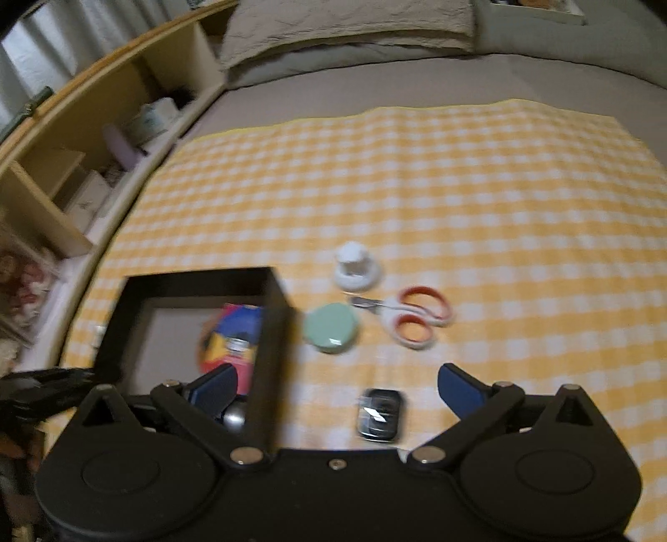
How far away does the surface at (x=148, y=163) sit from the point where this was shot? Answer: 57.4 cm
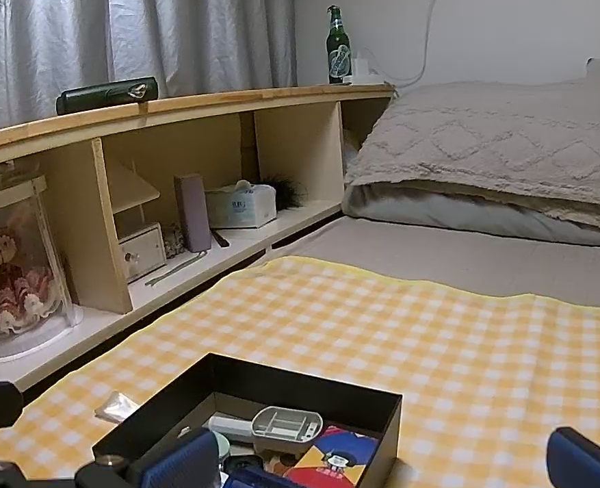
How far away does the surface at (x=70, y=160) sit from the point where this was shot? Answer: 66.7 cm
